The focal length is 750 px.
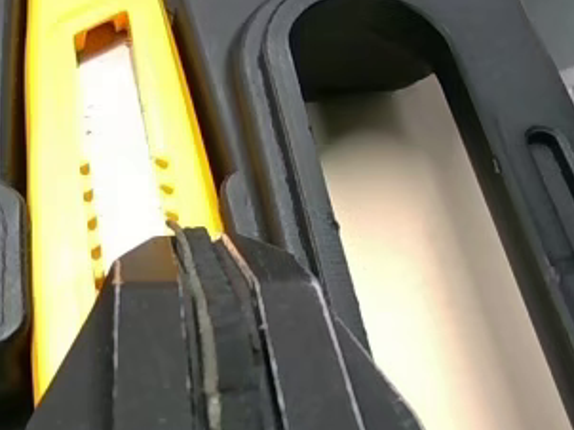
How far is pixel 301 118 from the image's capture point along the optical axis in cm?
11.0

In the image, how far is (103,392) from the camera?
0.06 meters

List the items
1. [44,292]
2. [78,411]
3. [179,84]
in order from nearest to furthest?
[78,411] → [44,292] → [179,84]

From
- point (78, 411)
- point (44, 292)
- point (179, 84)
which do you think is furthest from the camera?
point (179, 84)

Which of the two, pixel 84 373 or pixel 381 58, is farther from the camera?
pixel 381 58

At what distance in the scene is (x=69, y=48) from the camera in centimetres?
11.6

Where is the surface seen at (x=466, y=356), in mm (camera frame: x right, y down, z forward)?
(24, 19, 103)

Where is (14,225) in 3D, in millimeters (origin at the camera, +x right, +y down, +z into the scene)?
(-36, 1, 95)

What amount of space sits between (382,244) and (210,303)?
4.3 cm

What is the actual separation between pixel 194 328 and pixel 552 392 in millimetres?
54

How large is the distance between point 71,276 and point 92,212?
0.036 ft

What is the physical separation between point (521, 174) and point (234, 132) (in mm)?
39

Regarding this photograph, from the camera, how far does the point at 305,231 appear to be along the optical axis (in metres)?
0.10

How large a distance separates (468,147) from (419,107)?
0.02 m

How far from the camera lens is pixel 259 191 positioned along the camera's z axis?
104 millimetres

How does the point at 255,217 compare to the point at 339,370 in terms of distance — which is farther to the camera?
the point at 255,217

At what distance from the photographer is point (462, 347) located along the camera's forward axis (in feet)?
0.34

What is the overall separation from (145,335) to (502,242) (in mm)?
57

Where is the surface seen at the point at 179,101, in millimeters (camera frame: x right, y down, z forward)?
(-16, -17, 113)

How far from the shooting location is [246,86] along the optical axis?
0.11 meters

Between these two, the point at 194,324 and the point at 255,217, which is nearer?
the point at 194,324

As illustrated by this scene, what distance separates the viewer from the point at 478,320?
4.20 inches

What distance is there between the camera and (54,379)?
65 millimetres
